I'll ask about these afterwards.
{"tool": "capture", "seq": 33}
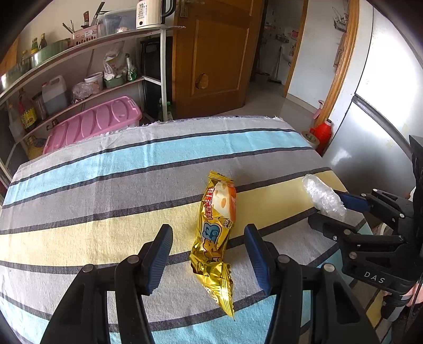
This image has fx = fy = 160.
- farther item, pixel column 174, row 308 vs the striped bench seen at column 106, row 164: The striped bench seen at column 106, row 164.
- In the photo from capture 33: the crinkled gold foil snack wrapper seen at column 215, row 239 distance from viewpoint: 12 centimeters.
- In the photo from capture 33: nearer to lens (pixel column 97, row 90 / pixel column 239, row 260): Pixel column 239, row 260.
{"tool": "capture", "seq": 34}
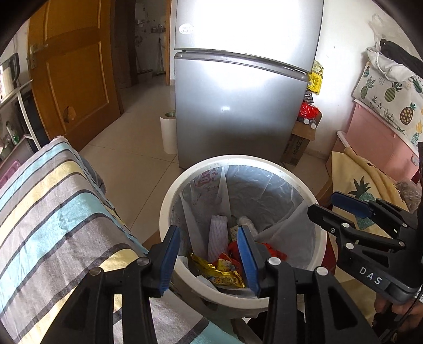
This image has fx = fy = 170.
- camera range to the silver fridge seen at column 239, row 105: 56 centimeters.
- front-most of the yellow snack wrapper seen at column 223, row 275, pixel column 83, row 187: Pixel column 83, row 187.
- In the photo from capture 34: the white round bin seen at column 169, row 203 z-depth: 21 centimeters.
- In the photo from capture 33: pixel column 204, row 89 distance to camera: 104 centimeters.
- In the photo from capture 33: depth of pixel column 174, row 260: 12 centimeters.
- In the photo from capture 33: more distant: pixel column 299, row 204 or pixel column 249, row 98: Pixel column 249, row 98.
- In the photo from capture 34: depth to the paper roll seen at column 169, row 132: 90 centimeters.
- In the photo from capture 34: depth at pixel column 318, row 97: 83 centimeters.
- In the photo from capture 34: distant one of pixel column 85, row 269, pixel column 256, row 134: Pixel column 256, row 134.
